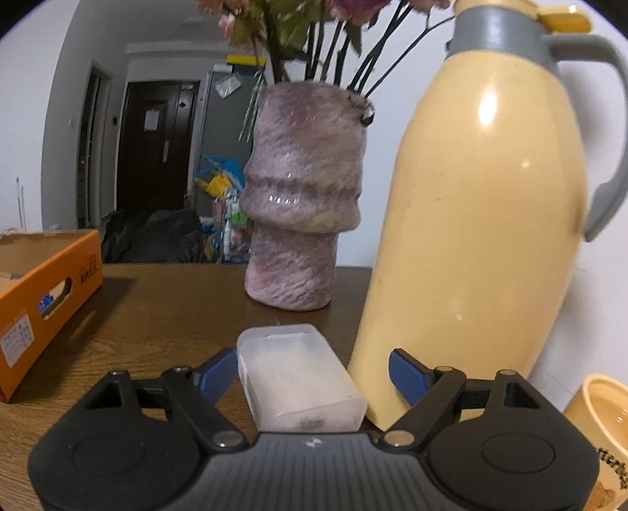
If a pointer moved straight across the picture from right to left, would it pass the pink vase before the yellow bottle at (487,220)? no
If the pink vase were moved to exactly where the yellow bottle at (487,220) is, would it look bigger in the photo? yes
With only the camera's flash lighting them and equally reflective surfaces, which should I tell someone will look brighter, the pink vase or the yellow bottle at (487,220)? the yellow bottle
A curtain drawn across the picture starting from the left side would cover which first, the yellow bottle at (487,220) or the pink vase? the pink vase
